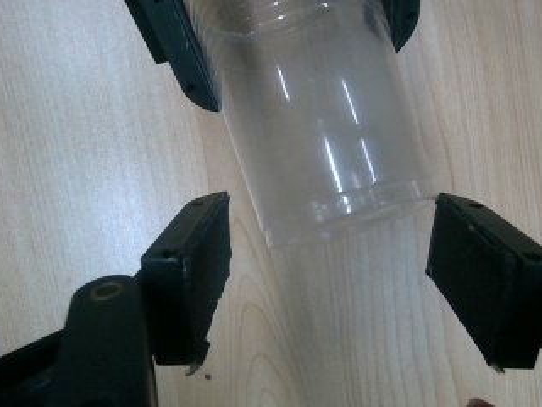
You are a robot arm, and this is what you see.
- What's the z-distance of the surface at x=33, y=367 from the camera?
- Approx. 2.5 in
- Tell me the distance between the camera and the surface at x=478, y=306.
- Approx. 3.0 in
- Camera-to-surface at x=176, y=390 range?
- Approx. 7.9 in
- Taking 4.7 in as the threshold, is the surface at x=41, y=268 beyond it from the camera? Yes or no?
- Yes
